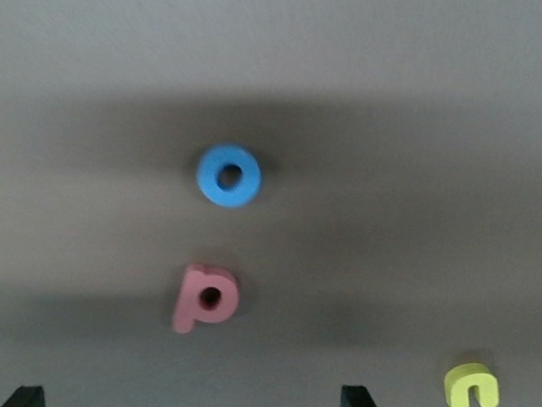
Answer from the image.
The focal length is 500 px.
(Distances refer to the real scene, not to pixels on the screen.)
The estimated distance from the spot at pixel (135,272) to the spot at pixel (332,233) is 89 millimeters.
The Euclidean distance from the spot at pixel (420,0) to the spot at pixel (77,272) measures 180 millimeters.
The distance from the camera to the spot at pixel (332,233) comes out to 223 millimeters.
